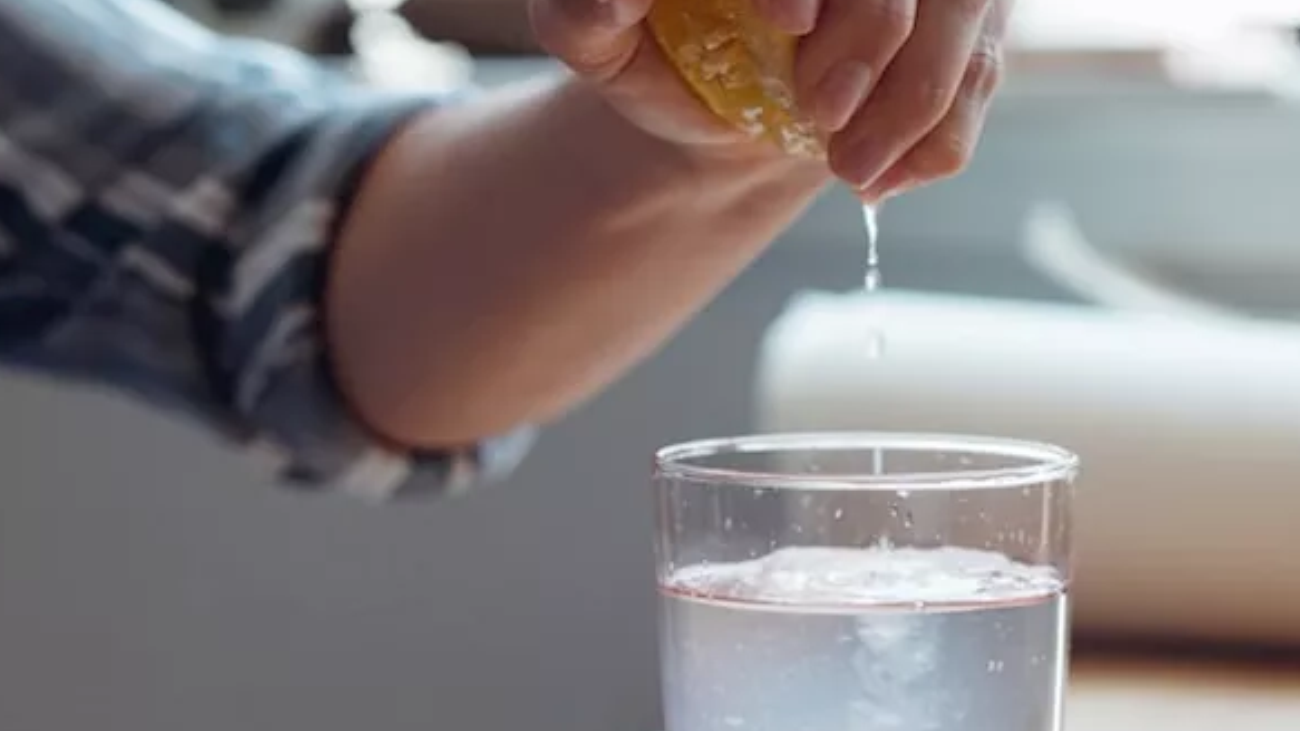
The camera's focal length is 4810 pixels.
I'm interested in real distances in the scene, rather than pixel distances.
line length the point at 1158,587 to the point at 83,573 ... 55 centimetres
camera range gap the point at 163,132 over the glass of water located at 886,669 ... 30 centimetres
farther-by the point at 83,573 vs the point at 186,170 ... 53 centimetres
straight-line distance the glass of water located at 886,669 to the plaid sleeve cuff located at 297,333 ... 32 centimetres
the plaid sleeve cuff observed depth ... 115 centimetres
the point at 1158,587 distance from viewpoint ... 129 centimetres
